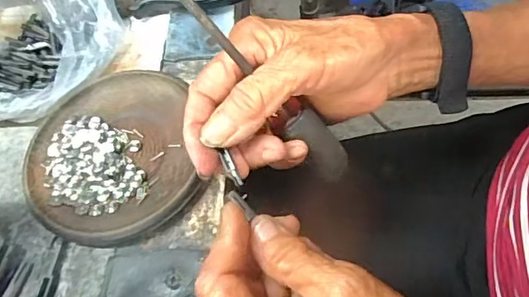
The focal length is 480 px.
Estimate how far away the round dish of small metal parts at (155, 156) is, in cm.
29.9
